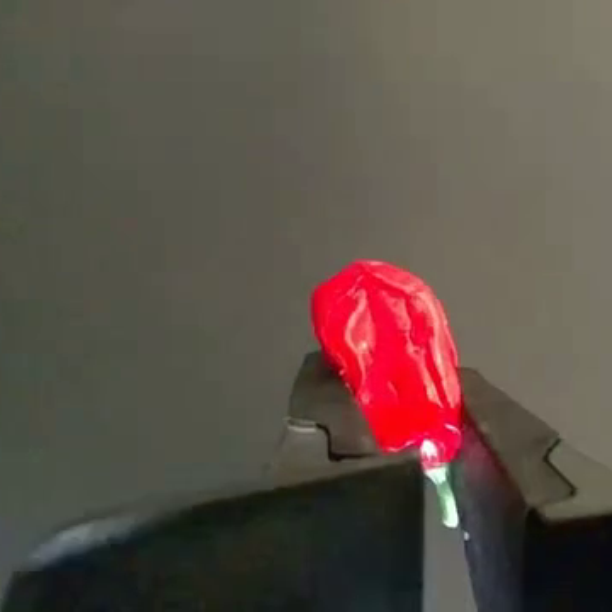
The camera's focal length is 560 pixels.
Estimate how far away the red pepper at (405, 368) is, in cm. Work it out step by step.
Real size ≈ 3.7 cm
Edge pixels: (347, 268), (455, 453)
Size in the image = √((455 − 347)² + (453 − 268)²) = 214 px
Depth = focal length × real size ÷ size in the image = 560 × 3.7 ÷ 214 = 9.7 cm
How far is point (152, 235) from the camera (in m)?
0.23
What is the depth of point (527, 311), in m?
0.23
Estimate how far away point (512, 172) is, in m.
0.25
